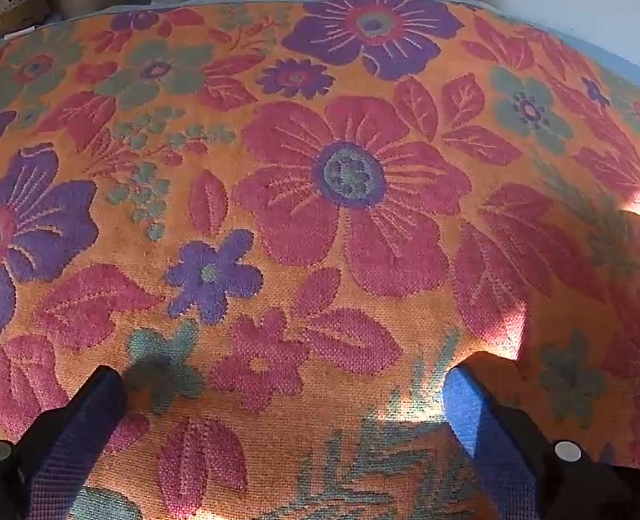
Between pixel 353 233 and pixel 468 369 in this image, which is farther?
pixel 353 233

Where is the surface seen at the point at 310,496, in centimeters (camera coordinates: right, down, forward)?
(-0.1, 6.5, 9.4)

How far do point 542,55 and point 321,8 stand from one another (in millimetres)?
163

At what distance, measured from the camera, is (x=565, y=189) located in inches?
6.66

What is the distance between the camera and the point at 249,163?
15.9 cm

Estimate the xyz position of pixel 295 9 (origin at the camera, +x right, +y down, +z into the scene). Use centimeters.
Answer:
(-1.3, -17.7, 23.7)

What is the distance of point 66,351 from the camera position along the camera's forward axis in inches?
4.21

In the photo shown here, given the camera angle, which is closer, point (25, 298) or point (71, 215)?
point (25, 298)

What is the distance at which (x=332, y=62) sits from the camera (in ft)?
0.69

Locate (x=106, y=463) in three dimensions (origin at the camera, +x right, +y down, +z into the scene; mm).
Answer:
(-61, 60, 91)

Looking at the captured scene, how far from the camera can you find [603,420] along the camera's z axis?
108 millimetres

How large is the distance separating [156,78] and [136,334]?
0.15 m

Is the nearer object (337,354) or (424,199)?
(337,354)

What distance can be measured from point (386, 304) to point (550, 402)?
6.9 cm

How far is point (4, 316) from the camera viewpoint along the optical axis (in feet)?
0.36

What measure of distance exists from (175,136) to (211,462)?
13.9 centimetres

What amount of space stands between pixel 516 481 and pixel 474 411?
2.7 centimetres

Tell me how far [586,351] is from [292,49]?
0.722ft

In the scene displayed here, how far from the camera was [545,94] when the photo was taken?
208mm

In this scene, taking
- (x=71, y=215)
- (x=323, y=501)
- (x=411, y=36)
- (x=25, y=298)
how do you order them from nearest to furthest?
1. (x=323, y=501)
2. (x=25, y=298)
3. (x=71, y=215)
4. (x=411, y=36)

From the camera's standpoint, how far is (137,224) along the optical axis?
138mm

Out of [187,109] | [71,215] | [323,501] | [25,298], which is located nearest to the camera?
[323,501]

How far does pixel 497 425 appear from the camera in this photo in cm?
8.1
